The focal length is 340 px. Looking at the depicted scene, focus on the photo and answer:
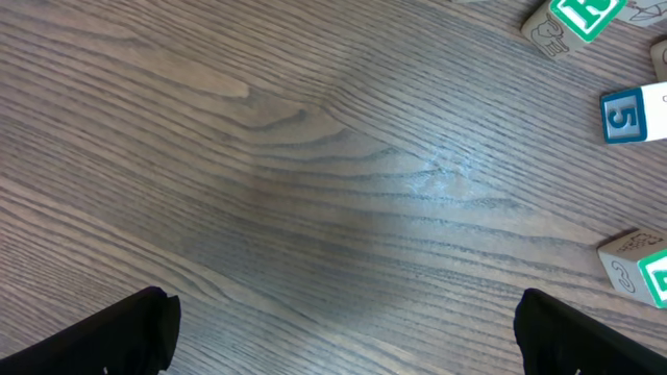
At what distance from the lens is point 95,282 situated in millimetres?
231

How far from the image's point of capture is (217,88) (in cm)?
22.0

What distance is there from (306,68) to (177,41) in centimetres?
8.7

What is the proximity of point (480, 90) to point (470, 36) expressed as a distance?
0.034m

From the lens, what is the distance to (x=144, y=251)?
22.8cm

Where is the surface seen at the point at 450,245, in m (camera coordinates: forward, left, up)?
(0.218, -0.075, -0.036)

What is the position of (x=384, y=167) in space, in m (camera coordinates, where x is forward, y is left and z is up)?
(0.218, -0.032, 0.014)

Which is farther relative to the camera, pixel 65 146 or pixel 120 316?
pixel 65 146

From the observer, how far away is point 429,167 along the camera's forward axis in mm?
216

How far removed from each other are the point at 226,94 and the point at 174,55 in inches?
1.70

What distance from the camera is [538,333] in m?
0.078

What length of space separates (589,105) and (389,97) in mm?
125

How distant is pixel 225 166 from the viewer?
0.730 feet

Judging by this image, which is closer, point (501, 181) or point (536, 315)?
point (536, 315)

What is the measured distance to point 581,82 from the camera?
8.24 inches

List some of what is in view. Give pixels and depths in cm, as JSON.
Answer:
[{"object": "green-lettered block", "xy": [578, 20], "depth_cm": 17.7}]

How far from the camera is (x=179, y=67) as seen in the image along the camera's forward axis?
0.221 m
